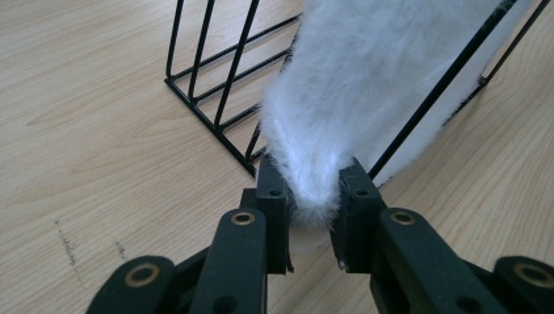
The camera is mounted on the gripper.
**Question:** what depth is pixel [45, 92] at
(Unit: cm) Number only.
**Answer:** 20.3

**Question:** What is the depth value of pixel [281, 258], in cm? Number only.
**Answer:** 7.8

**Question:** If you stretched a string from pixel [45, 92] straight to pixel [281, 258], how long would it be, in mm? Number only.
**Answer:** 222

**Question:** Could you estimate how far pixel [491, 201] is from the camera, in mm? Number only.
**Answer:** 168

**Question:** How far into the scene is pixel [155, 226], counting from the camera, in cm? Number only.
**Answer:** 15.4

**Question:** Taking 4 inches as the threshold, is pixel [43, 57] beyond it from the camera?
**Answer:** yes

